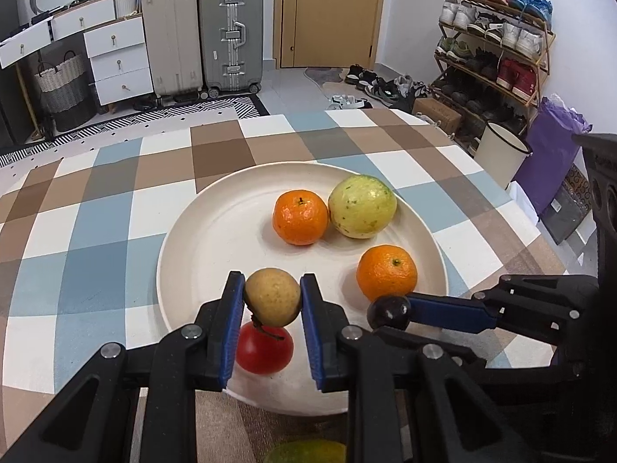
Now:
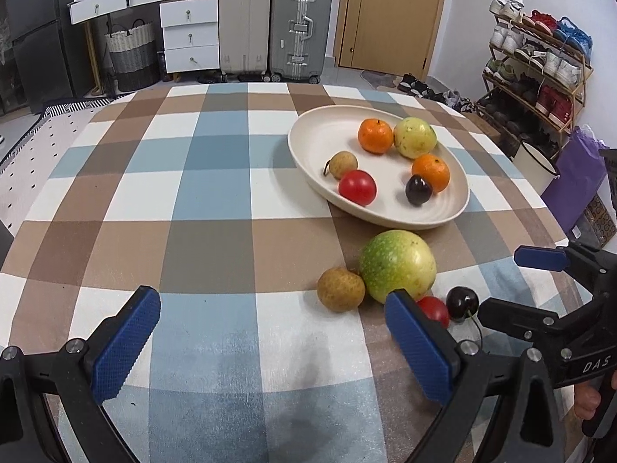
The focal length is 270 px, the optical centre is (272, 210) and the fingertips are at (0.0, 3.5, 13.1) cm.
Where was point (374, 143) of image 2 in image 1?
[297, 234]
